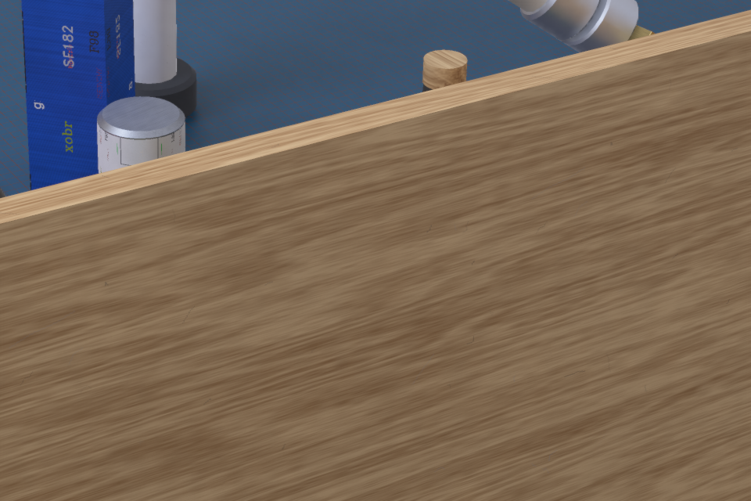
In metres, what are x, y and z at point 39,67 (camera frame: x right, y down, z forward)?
(-0.264, -0.144, 1.807)

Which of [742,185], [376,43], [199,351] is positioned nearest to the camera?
[199,351]

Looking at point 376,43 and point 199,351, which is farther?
point 376,43

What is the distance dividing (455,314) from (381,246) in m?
0.068

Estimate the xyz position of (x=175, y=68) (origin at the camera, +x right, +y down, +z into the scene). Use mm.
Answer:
(-172, -157, 1980)

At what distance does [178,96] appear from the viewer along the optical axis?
6.451ft

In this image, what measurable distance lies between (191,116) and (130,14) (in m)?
0.181

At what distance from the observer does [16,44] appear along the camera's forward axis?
6.916ft

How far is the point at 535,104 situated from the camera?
42.86 inches

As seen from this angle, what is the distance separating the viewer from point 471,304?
3.693 feet

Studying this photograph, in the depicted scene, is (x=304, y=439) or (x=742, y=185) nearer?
(x=304, y=439)

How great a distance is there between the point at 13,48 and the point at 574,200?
1.070m

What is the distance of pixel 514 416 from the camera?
3.868 ft

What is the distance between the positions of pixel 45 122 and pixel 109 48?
0.086 metres

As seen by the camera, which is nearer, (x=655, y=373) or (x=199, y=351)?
(x=199, y=351)

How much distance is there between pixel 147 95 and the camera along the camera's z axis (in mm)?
1955

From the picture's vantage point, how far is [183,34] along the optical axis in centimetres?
213.9

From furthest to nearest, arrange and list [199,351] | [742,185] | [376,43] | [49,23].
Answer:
[376,43] > [49,23] > [742,185] > [199,351]

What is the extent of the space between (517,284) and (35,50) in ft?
2.505

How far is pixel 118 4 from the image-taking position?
1.799m

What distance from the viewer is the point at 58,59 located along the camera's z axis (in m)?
1.799

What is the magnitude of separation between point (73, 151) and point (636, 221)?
0.773 meters

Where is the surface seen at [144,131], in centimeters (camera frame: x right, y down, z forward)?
(-17.1, -8.8, 170.1)
